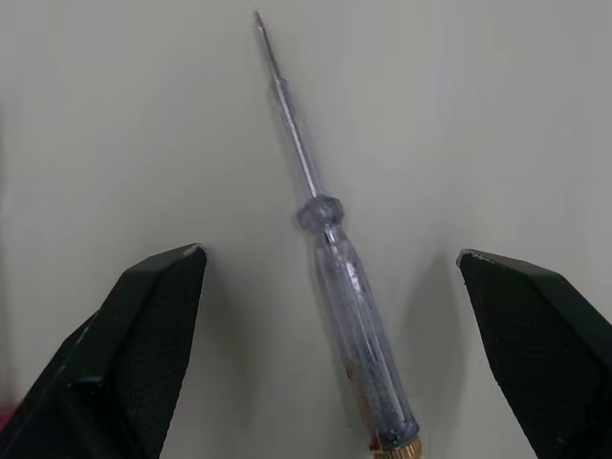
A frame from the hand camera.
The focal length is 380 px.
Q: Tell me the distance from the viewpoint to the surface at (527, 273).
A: The camera is 0.073 metres from the surface at (527, 273).
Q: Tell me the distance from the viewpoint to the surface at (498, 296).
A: The camera is 0.082 metres from the surface at (498, 296).
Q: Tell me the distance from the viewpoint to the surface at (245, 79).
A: The camera is 0.106 metres from the surface at (245, 79).
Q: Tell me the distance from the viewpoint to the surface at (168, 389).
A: The camera is 0.074 metres from the surface at (168, 389).
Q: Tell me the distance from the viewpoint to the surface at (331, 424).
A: The camera is 0.098 metres from the surface at (331, 424).
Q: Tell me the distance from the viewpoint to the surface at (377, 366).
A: The camera is 0.095 metres from the surface at (377, 366).
